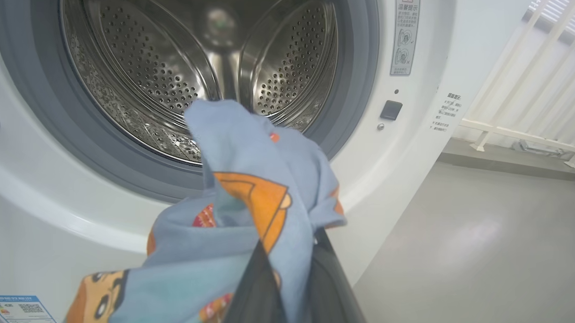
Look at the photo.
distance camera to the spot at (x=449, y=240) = 87.6 centimetres
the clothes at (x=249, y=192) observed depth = 8.0 centimetres
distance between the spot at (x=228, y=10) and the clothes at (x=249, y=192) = 56.0 centimetres
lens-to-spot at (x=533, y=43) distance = 126.4 centimetres
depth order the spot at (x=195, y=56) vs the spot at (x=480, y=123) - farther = the spot at (x=480, y=123)
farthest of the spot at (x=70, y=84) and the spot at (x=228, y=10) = the spot at (x=228, y=10)
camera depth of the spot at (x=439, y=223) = 95.2 centimetres
